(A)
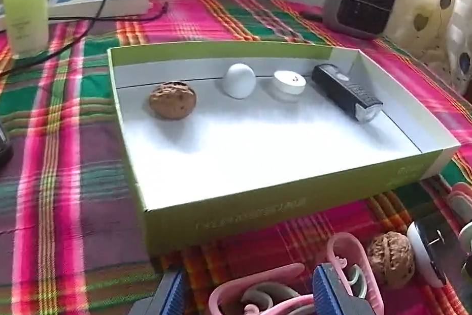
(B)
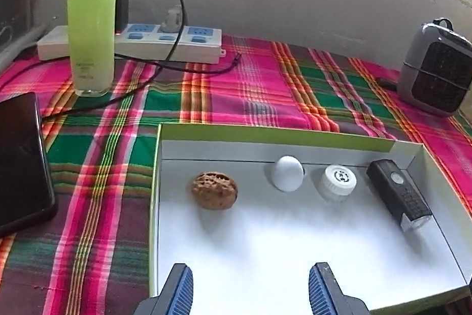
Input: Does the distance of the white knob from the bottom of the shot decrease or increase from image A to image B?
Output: Decrease.
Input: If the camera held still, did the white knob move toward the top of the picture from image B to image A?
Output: Yes.
